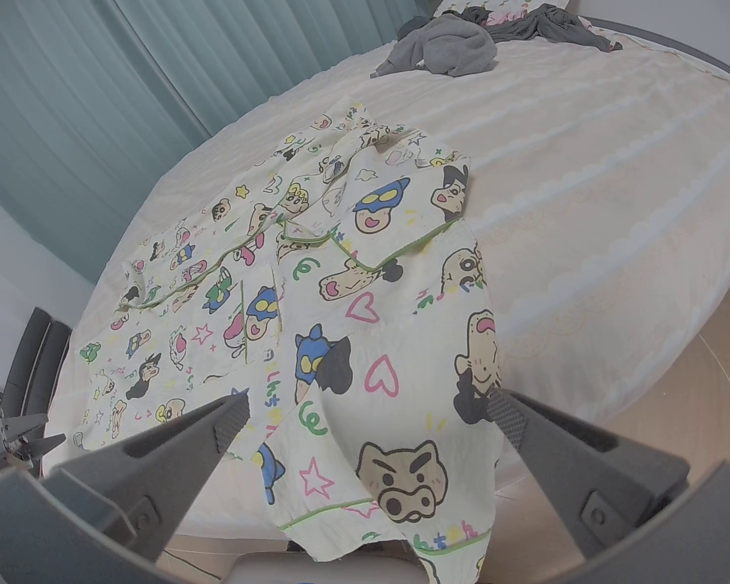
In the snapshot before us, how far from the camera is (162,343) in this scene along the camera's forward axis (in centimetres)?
24.7

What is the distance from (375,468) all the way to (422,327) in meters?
0.083

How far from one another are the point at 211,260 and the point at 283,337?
0.208m

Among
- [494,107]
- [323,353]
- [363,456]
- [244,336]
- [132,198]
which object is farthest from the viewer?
[132,198]

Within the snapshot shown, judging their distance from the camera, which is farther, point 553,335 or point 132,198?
point 132,198

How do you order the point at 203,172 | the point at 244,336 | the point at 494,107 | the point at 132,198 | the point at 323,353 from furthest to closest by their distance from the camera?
the point at 132,198 → the point at 203,172 → the point at 494,107 → the point at 244,336 → the point at 323,353

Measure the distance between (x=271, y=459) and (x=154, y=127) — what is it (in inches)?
70.51

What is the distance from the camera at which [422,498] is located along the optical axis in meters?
0.110

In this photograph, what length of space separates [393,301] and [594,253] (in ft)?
0.475

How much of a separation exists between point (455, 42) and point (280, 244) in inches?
19.33

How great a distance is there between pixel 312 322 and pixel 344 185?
16.9 centimetres

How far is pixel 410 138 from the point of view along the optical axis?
27.2 centimetres

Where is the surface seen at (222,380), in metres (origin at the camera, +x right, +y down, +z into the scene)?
(-0.117, 0.075, 0.190)

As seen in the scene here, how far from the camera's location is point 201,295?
26.3 centimetres

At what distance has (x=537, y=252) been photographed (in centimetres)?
15.4

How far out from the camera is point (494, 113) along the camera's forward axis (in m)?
0.261

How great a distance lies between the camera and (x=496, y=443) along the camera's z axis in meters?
0.114

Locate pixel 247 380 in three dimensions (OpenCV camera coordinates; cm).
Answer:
(-8.9, 6.9, 18.1)

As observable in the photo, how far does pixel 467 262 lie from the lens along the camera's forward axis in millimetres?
162

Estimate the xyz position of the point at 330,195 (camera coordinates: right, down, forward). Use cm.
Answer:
(-3.8, -10.6, 26.8)

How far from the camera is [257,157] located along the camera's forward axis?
0.481m

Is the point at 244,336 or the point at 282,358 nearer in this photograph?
the point at 282,358

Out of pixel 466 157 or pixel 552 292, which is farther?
pixel 466 157
